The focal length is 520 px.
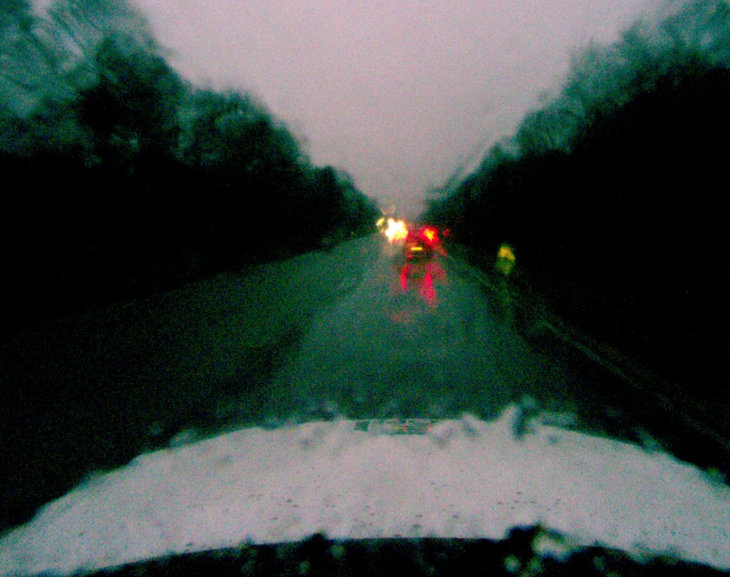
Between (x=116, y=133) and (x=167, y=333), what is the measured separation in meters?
17.3

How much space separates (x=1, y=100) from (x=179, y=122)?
13.1 m

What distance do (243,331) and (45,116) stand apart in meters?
12.3

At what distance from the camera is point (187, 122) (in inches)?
1017

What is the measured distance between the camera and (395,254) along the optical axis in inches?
901

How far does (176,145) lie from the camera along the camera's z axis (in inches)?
980

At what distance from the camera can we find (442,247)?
74.8 feet

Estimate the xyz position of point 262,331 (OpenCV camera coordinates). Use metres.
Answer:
(-1.49, 0.58, 7.63)

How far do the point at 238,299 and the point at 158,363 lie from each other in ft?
16.1

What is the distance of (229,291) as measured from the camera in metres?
12.4

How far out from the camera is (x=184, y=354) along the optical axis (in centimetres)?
651

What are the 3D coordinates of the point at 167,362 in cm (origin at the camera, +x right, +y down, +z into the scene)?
(-227, 81, 618)

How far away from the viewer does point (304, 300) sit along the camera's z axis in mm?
10717

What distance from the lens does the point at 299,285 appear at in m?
12.9

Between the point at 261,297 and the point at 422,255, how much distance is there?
41.4ft

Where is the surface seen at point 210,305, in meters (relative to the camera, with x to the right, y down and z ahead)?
(-2.97, 0.28, 10.16)

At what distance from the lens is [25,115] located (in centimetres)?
1529
